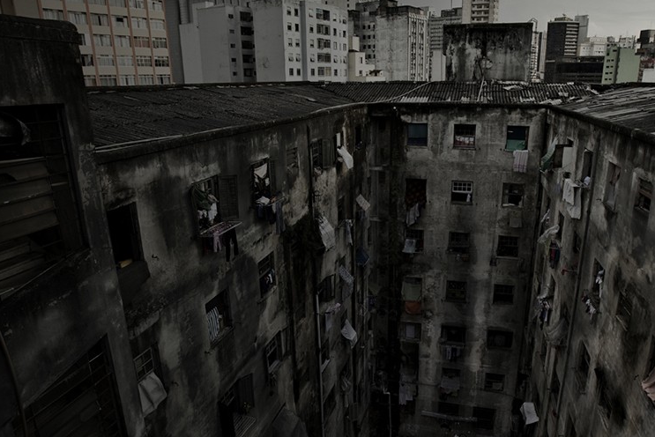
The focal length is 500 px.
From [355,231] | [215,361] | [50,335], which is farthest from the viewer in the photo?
[355,231]

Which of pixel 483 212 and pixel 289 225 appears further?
pixel 483 212

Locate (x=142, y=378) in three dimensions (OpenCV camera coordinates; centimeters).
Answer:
(-418, 366, 1163)

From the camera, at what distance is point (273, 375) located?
18.5 m

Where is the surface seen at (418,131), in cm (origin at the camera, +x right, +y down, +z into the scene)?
(508, -477, 2720)

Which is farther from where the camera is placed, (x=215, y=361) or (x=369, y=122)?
(x=369, y=122)

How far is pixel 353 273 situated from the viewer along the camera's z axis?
1079 inches

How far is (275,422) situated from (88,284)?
40.2 feet

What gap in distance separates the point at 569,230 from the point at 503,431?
16.7 metres

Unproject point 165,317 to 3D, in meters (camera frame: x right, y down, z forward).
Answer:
(-3.84, 2.39, 12.22)

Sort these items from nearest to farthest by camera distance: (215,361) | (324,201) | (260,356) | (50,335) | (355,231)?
(50,335), (215,361), (260,356), (324,201), (355,231)

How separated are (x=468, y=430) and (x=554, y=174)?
1798 cm

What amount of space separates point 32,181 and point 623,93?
2635 cm

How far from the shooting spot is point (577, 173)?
62.2 feet

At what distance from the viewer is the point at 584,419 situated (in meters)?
16.6

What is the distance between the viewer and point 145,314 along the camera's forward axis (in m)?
11.5

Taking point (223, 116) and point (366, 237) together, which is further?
point (366, 237)

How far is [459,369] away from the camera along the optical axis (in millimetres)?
30178

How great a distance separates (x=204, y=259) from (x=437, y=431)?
24587mm

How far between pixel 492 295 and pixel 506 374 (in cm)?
531

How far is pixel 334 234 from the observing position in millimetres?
22636

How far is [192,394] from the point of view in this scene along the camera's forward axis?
44.2 feet

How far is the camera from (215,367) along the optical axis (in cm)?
1452
